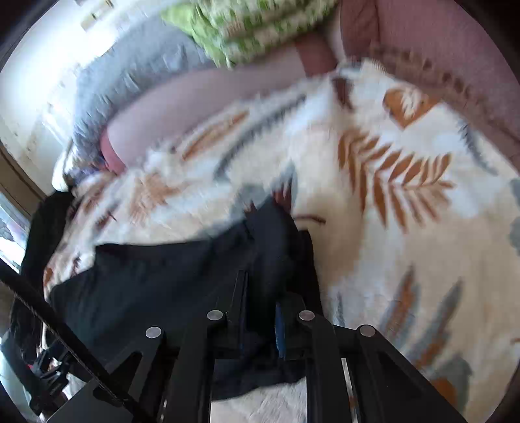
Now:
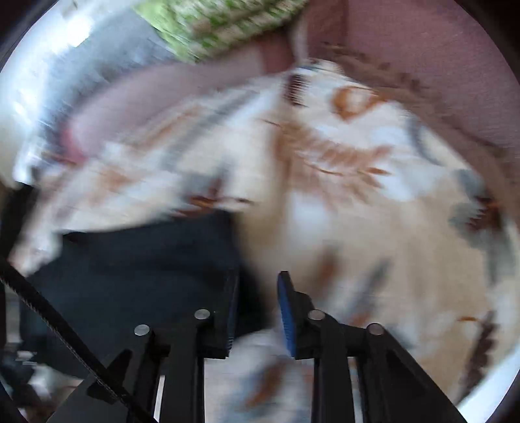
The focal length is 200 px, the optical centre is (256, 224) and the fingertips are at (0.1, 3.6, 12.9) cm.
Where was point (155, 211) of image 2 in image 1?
[209, 227]
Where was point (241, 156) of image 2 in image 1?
[302, 165]
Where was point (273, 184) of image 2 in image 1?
[341, 198]
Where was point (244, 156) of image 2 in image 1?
[306, 166]
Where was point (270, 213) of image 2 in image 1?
[342, 231]
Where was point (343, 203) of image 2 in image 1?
[413, 220]
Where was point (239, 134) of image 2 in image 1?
[296, 141]
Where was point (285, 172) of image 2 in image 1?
[351, 184]
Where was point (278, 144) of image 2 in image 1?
[339, 152]
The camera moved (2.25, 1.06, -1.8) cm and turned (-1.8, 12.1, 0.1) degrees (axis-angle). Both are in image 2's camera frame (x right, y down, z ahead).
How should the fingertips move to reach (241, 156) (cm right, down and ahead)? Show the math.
Same point in image 1: (302, 165)
Lens distortion: too large to triangulate
Depth by eye ≈ 21.0 cm
Right of the camera ≈ -1.7 cm
Down from the camera ≈ -7.5 cm
Offset = (right, down, depth) − fingertips = (-1.7, -7.5, 21.0) − (0.1, 3.6, 12.9) = (-1.8, -11.1, 8.1) cm
Between the fingers? no
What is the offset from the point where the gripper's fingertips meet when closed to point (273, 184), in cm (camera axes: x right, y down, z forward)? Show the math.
Same point in image 1: (341, 198)
Lens distortion: too large to triangulate
Depth by eye ≈ 17.8 cm
Right of the camera = (x − centre x) × depth ÷ focal length = (273 − 256) × 17.8 ÷ 200 = 1.5 cm
Down from the camera = (y − centre y) × depth ÷ focal length = (184 − 224) × 17.8 ÷ 200 = -3.6 cm
Offset = (right, down, depth) − fingertips = (1.5, -3.6, 17.8) − (0.1, 3.6, 12.9) = (1.4, -7.2, 4.9) cm
Between the fingers? no
